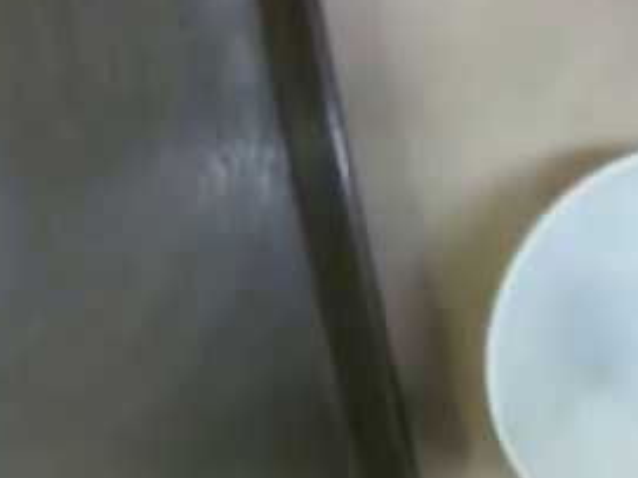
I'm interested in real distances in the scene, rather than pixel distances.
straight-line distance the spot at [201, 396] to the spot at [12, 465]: 7.3 centimeters
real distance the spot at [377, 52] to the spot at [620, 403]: 13.7 centimeters
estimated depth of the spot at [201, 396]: 26.7 centimeters
